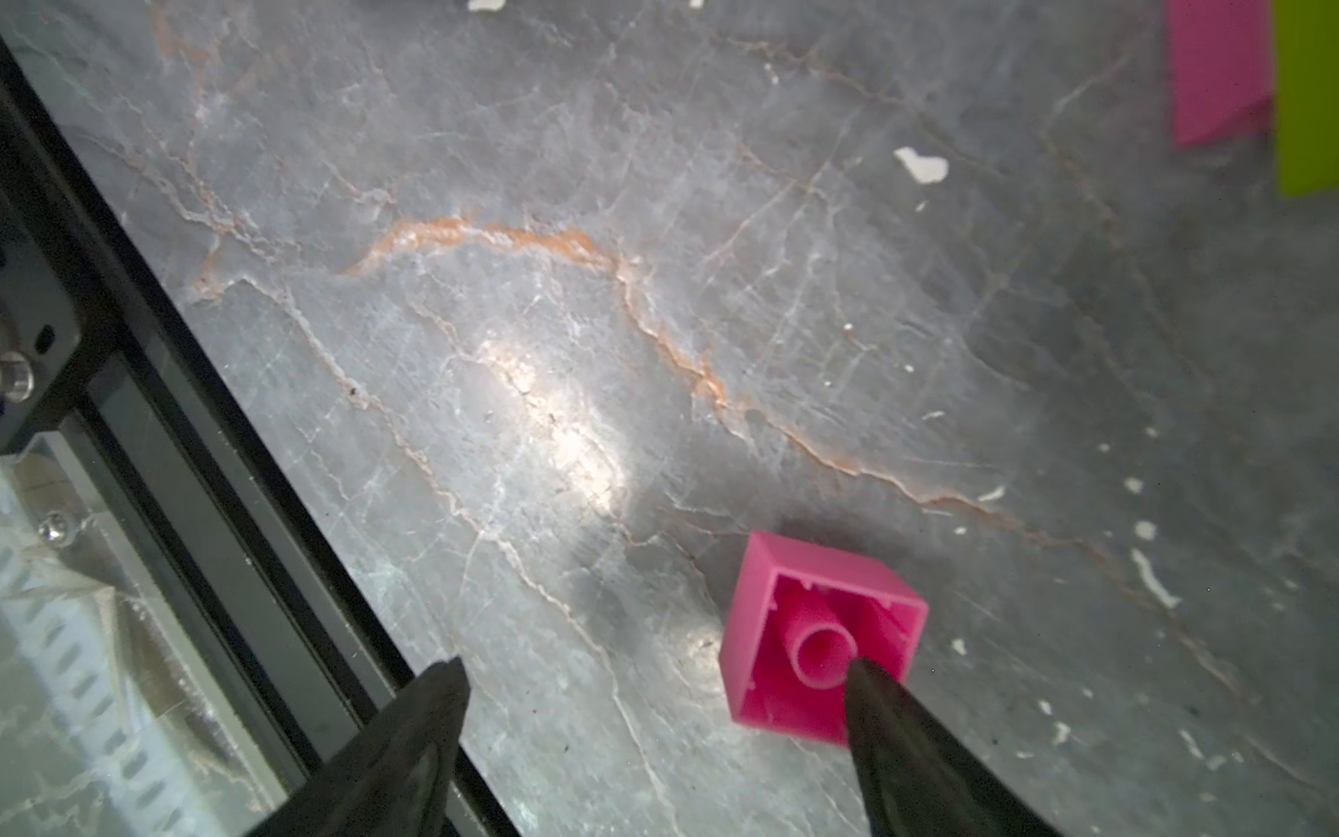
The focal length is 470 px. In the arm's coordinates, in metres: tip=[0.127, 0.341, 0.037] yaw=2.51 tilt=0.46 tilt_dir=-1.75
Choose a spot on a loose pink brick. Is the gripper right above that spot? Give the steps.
Loose pink brick: pixel (817, 636)
Spot straight below the gripper: (683, 617)
Error right in the picture: about 0.032 m
Error up in the picture: about 0.007 m, after correcting for the viewing angle (in raw pixels, the point is below the landing spot)
Picture right, in the arm's axes = (cos(yaw), sin(yaw)) = (cos(2.51), sin(2.51)) = (-0.807, 0.590)
Picture up, in the arm's axes = (-sin(yaw), cos(yaw)) = (-0.590, -0.807)
Move = error right * picture right + error up * picture up = 0.032 * (-0.807, 0.590) + 0.007 * (-0.590, -0.807) = (-0.030, 0.013) m
Goal = tip + move = (0.127, 0.341) + (-0.030, 0.013) = (0.097, 0.354) m
Length of the move = sqrt((-0.030)^2 + 0.013^2) = 0.033 m
Lined up (within 0.02 m)? 0.033 >= 0.02, so no
